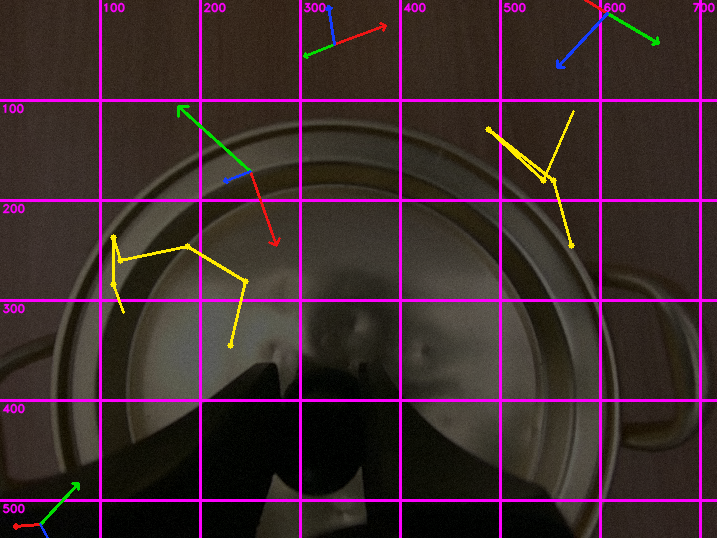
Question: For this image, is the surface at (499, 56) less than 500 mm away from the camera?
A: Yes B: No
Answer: A

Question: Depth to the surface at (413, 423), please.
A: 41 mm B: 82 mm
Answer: B

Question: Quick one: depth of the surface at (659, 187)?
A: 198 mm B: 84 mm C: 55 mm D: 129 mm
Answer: A

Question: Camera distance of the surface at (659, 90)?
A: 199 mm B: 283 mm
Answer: A

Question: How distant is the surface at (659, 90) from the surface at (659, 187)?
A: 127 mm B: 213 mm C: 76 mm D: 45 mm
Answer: D

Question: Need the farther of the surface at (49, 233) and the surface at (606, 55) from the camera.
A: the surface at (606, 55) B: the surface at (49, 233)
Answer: B

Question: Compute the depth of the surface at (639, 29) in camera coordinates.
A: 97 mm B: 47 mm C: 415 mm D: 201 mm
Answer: D

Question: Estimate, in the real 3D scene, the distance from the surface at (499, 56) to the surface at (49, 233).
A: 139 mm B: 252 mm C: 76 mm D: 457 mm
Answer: B

